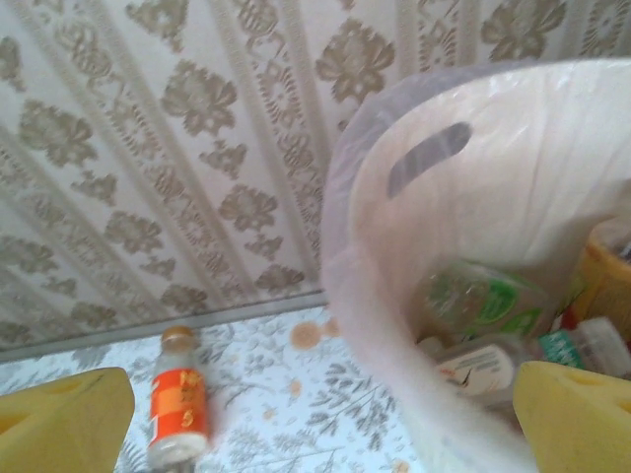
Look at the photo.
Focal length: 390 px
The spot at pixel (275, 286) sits 21.3 inches from the camera.
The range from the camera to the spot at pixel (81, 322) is 22.4 inches.
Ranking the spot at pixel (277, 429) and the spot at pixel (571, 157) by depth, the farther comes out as the spot at pixel (277, 429).
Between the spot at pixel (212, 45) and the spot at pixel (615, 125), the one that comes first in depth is the spot at pixel (615, 125).
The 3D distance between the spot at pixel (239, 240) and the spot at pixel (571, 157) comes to 13.8 inches.
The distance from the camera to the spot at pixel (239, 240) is 18.6 inches.
